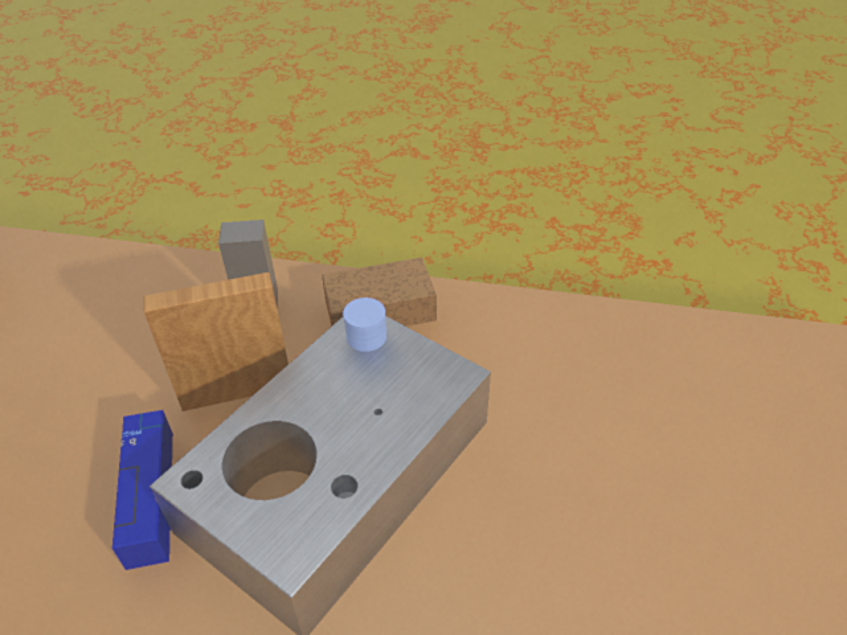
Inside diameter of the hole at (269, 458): 0.04 meters
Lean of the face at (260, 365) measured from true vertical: 0°
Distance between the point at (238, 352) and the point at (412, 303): 0.10 meters
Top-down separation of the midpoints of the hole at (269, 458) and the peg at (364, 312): 0.08 meters
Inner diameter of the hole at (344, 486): 0.01 meters
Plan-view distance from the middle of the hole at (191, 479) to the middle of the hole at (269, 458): 0.03 meters
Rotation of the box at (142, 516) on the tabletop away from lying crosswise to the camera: 78°
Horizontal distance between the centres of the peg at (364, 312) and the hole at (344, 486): 0.09 meters
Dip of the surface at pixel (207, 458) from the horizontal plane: 0°
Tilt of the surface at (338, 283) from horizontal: 0°
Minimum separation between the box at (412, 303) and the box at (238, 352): 0.03 meters
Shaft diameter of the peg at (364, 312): 0.02 meters
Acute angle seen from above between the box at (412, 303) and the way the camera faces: 77°
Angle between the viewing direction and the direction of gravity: 45°
